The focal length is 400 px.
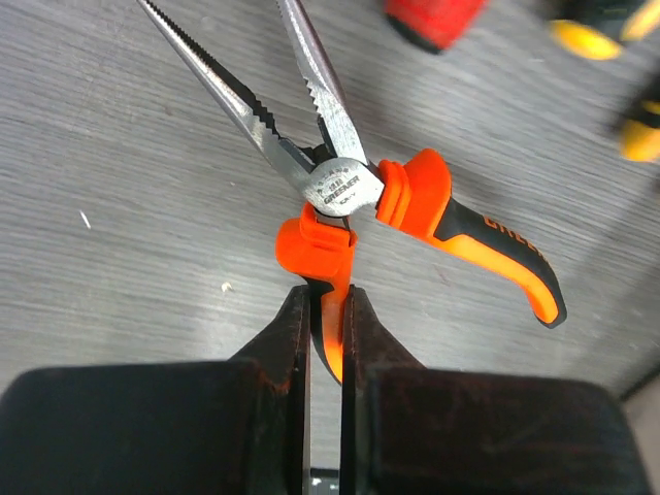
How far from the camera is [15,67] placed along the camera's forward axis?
0.109 meters

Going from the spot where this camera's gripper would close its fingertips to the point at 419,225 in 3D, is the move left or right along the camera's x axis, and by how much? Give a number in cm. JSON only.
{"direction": "right", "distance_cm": 2.6}

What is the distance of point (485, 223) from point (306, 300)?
5.8cm

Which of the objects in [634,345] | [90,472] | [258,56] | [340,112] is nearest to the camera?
[90,472]

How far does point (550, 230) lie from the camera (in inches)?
6.64

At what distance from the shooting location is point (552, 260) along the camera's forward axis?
180mm

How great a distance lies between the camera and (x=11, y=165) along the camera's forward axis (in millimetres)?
125

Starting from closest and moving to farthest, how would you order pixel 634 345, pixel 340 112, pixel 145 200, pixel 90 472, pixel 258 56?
1. pixel 90 472
2. pixel 340 112
3. pixel 258 56
4. pixel 145 200
5. pixel 634 345

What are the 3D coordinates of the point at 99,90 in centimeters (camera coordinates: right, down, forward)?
(-6.6, -4.6, 11.5)

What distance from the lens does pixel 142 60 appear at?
0.112 metres

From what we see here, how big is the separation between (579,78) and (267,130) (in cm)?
10.5

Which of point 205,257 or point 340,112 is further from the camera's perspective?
point 205,257

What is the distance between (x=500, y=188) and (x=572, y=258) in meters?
0.059

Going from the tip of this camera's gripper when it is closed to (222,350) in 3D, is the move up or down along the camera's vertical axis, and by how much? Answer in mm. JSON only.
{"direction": "down", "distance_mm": 31}

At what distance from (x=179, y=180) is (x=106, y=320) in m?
0.079

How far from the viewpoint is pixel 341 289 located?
4.92 inches

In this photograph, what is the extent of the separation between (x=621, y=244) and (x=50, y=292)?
0.243m

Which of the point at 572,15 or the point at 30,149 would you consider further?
the point at 30,149

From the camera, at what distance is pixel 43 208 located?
13.6 centimetres

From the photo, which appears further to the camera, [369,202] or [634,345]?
[634,345]

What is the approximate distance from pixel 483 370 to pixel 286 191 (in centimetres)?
16.6

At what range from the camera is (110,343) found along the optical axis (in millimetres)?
181

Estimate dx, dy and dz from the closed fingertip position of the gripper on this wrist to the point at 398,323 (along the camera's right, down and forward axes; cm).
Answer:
(3.5, 1.9, 4.5)

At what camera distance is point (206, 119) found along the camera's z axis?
0.124 metres

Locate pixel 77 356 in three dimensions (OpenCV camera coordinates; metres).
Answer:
(-0.116, 0.049, 0.183)

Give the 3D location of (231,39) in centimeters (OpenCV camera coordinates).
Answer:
(-2.7, -5.8, 11.1)

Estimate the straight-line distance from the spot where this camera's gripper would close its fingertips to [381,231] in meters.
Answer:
0.034
